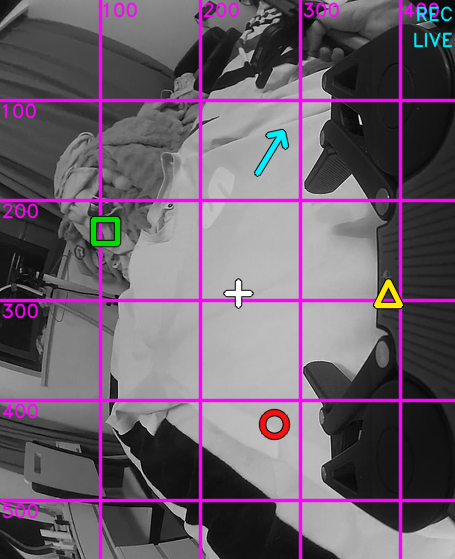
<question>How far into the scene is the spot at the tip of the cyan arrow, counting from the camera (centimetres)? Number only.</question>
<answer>28.1</answer>
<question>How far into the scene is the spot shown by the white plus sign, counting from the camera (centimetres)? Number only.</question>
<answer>26.2</answer>
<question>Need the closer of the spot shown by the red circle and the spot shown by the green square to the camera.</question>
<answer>spot shown by the red circle</answer>
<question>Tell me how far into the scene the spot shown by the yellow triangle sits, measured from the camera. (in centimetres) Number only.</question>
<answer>5.9</answer>
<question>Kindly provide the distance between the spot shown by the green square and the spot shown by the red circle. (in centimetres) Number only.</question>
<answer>108.8</answer>
